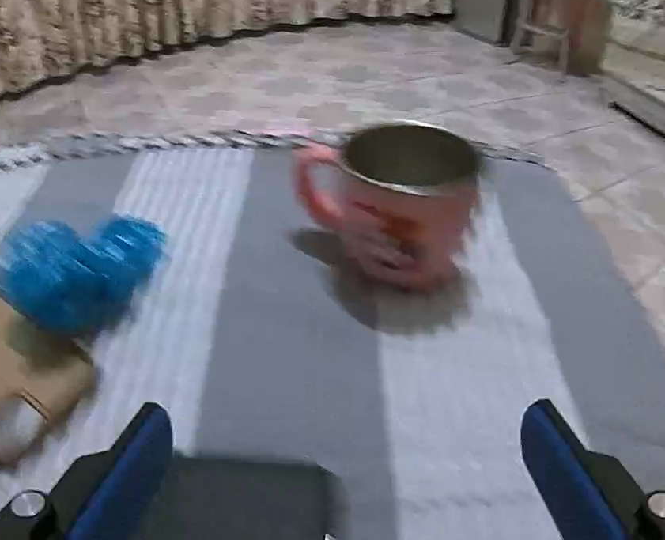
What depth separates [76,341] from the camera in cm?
22.4

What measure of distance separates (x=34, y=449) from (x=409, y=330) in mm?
196

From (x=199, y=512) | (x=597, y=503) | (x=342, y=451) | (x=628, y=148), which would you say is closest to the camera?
(x=597, y=503)

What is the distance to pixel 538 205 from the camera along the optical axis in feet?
1.091

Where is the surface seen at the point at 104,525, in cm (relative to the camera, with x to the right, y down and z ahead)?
(-4.1, 4.5, 7.1)

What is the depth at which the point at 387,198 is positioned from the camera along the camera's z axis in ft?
0.721

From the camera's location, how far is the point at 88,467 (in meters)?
0.080

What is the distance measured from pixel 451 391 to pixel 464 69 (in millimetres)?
2103

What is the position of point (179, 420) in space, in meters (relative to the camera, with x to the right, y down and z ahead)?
(-0.069, 0.067, 0.204)

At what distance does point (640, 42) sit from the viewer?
1.529 metres

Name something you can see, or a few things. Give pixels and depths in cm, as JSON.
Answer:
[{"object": "table", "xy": [288, 375], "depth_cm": 22.4}]

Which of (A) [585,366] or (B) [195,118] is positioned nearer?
(A) [585,366]

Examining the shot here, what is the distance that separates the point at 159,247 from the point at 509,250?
0.215 meters

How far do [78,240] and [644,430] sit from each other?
305mm

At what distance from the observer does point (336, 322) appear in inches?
9.83

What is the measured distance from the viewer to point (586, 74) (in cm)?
212.0

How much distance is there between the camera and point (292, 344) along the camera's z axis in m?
0.239

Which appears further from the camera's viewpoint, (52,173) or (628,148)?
(628,148)
